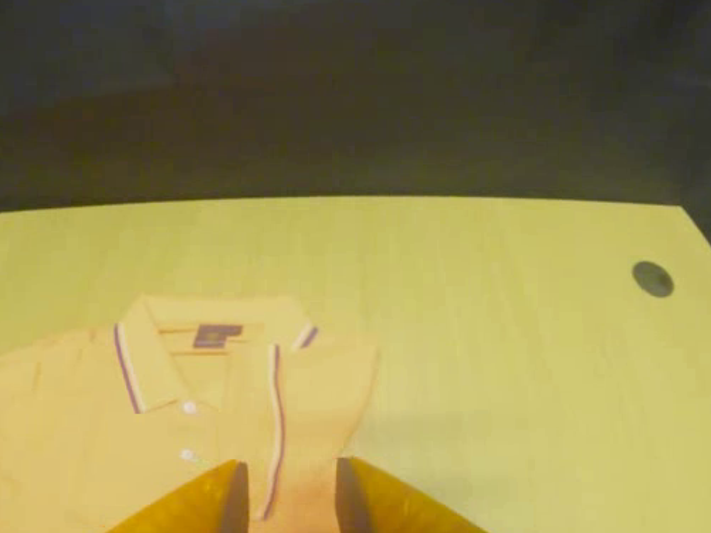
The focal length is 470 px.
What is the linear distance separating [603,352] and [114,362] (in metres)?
0.45

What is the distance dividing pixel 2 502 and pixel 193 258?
341mm

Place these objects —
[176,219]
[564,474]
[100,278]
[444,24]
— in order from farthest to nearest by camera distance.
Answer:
[176,219], [100,278], [444,24], [564,474]

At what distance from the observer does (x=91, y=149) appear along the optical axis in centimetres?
47.0

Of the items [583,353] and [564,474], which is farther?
[583,353]

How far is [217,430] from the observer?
31.1 cm

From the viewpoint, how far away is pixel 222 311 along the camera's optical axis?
0.41 meters

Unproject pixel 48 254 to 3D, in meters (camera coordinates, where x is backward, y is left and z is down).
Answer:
(-0.467, 0.373, -0.019)

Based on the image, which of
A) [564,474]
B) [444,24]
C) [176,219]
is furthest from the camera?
[176,219]

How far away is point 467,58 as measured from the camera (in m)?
0.40

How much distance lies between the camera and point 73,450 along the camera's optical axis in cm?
28.2

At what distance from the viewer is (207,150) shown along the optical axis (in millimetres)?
490

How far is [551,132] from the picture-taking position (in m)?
0.47

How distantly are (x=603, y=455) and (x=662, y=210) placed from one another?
434 mm

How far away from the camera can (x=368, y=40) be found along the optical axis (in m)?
0.39

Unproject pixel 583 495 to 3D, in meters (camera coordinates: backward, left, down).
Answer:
(-0.275, -0.182, 0.192)

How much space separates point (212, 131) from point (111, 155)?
139 mm

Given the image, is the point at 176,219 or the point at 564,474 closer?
the point at 564,474

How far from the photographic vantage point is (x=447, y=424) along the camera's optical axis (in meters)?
0.33

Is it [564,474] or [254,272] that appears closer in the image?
[564,474]

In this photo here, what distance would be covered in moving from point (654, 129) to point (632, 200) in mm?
130

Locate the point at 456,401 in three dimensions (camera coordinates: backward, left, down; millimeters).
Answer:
(-346, -84, 122)

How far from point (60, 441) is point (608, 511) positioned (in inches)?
17.29
